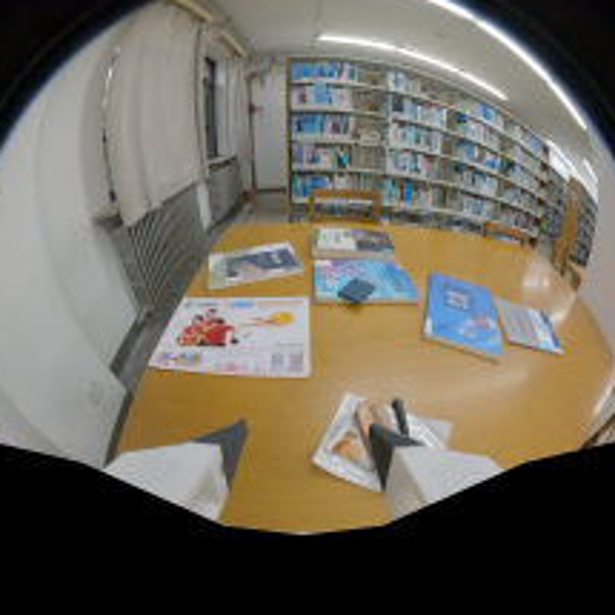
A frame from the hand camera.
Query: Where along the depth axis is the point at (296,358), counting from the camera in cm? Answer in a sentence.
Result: The point at (296,358) is at a depth of 44 centimeters.
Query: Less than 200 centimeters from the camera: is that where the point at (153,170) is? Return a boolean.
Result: true
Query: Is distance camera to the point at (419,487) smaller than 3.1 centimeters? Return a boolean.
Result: false
